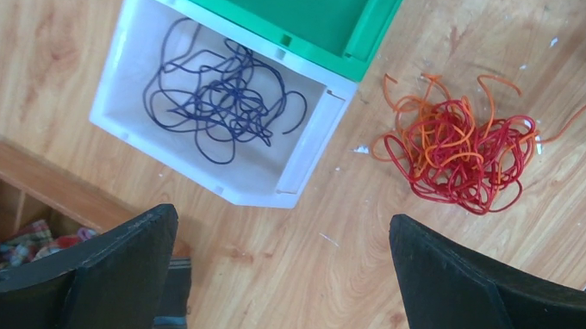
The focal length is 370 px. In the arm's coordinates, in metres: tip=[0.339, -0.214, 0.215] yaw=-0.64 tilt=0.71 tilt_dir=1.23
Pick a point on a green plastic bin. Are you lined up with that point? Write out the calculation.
Green plastic bin: at (318, 4)
Going straight down, the gripper lands at: (339, 147)
Gap right in the image ≈ -0.021 m
Gap up in the image ≈ 0.122 m
Image right, in the arm's axes = (cos(yaw), sin(yaw)) = (cos(-0.64), sin(-0.64)) = (0.802, -0.597)
Image up, in the arm's axes = (-sin(yaw), cos(yaw)) = (0.597, 0.802)
Move = gap right × image right + gap up × image up = -0.021 × (0.802, -0.597) + 0.122 × (0.597, 0.802) = (0.056, 0.110) m
New position = tip + move = (0.339, -0.214) + (0.056, 0.110) = (0.395, -0.104) m
Length of the move = √(0.056² + 0.110²) = 0.123 m
Lined up (within 0.02 m)? 0.123 ≥ 0.02, so no
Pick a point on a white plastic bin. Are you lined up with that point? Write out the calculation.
White plastic bin: at (262, 179)
Going straight down, the gripper lands at: (339, 147)
Gap right in the image ≈ -0.061 m
Gap up in the image ≈ -0.025 m
Image right, in the arm's axes = (cos(yaw), sin(yaw)) = (cos(-0.64), sin(-0.64)) = (0.802, -0.597)
Image up, in the arm's axes = (-sin(yaw), cos(yaw)) = (0.597, 0.802)
Move = gap right × image right + gap up × image up = -0.061 × (0.802, -0.597) + (-0.025) × (0.597, 0.802) = (-0.064, 0.016) m
New position = tip + move = (0.339, -0.214) + (-0.064, 0.016) = (0.275, -0.198) m
Length of the move = √((-0.064)² + 0.016²) = 0.066 m
Lined up (within 0.02 m)? 0.066 ≥ 0.02, so no
